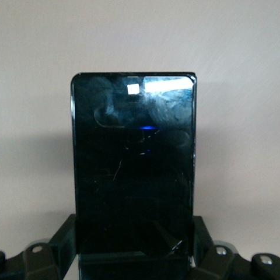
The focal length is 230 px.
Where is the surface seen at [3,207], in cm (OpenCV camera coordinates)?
(-10.8, 5.3, 18.3)

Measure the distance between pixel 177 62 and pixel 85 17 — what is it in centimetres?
7.2

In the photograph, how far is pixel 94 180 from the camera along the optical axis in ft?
0.412

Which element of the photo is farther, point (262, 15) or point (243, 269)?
point (262, 15)

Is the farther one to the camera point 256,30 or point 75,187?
point 256,30

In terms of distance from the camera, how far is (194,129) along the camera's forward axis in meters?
0.122

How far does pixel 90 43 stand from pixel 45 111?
6.0 centimetres

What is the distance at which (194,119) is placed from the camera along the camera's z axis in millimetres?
121

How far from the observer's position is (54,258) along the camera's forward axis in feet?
0.380

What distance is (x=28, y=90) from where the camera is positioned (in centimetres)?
17.0

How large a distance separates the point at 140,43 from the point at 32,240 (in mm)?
175

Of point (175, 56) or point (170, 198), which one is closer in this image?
point (170, 198)

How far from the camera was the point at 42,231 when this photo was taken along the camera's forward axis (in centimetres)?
18.3

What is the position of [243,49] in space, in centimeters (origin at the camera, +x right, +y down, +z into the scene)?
(7.2, -6.4, 15.4)

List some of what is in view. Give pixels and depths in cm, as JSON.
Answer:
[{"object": "long black phone", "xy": [134, 163], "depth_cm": 12.4}]

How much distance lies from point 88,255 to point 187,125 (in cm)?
9.3

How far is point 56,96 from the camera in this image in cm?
16.9

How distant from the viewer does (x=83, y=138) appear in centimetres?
12.2
